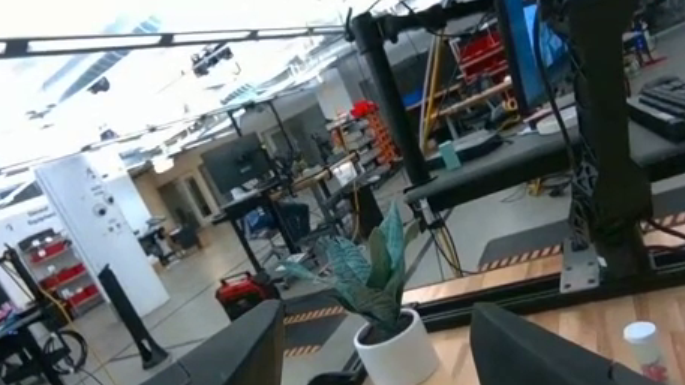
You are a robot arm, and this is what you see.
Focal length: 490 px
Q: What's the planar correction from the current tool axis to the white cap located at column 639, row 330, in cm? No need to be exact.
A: The sideways and vertical offset from the gripper's axis to the white cap located at column 639, row 330 is 27 centimeters to the right and 18 centimeters down.
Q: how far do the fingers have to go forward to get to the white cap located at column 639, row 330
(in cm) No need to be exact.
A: The approach depth from the fingertips to the white cap located at column 639, row 330 is about 30 centimeters.
